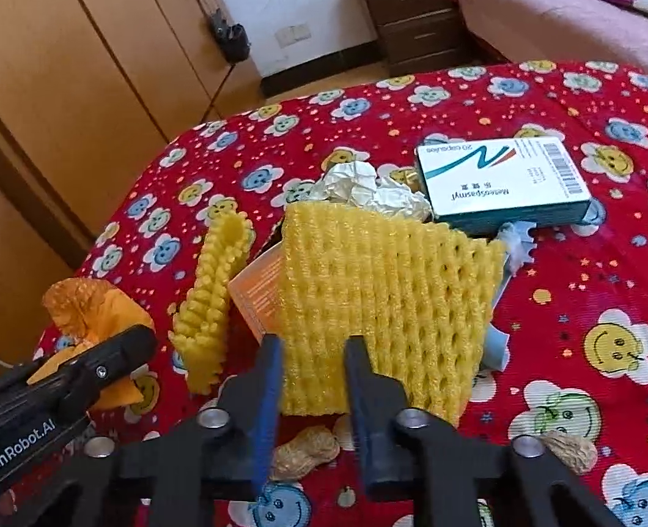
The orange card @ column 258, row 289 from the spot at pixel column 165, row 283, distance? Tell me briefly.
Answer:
Approximately 5.2 inches.
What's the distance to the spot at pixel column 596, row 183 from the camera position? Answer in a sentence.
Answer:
The camera is 7.1 inches from the spot at pixel column 596, row 183.
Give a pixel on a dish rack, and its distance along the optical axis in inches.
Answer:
I can't see the dish rack here.
